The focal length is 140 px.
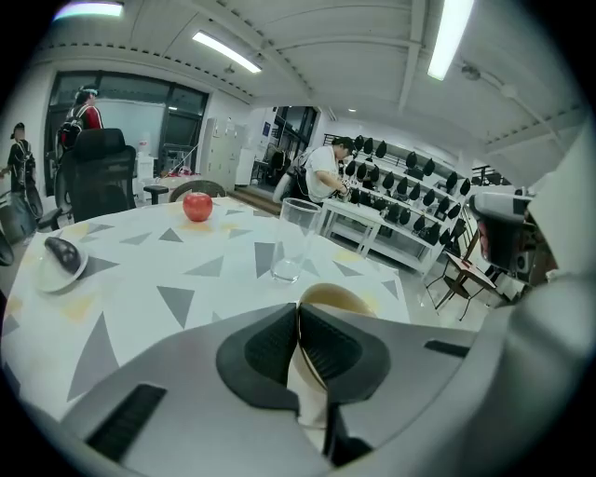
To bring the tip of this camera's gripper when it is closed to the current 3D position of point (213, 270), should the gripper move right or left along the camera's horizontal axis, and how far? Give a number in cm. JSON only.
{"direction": "left", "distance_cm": 14.3}

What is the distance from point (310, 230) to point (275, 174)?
5.510m

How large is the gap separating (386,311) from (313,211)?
0.223m

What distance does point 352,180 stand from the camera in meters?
2.170

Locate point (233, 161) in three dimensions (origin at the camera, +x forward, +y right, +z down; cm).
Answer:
(316.5, -160.2, -188.5)

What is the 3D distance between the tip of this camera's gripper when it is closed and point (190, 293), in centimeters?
16.2

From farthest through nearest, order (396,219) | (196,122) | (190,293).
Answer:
(196,122) > (396,219) > (190,293)

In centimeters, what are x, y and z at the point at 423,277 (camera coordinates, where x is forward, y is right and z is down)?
(191.4, 222.1, 72.9)

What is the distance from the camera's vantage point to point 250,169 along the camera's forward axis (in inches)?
146.75

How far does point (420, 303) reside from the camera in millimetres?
1387

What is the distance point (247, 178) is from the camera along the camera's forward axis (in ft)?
12.369

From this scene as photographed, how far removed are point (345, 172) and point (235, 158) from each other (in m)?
2.757

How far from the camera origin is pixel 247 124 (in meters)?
3.314

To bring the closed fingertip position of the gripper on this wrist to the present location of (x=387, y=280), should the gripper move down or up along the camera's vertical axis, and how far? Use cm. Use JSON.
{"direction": "down", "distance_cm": 5.9}

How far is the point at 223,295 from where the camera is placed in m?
0.174

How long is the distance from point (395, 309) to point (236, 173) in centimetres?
408.5

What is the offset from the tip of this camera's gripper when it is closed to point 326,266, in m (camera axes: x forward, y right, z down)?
(0.194, 0.059, 0.016)

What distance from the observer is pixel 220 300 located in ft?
0.544

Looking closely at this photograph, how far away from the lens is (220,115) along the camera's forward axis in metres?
2.566

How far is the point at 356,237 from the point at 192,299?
2.545 meters

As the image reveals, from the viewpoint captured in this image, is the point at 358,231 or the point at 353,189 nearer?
the point at 353,189

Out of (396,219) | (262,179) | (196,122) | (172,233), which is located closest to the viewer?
(172,233)

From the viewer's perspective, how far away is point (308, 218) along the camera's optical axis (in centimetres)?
18.1

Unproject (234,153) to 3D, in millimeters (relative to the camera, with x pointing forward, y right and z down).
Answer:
(3052, -1548, -2059)

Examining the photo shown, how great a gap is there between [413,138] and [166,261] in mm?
8299

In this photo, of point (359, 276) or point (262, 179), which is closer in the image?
point (359, 276)

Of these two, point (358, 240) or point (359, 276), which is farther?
point (358, 240)
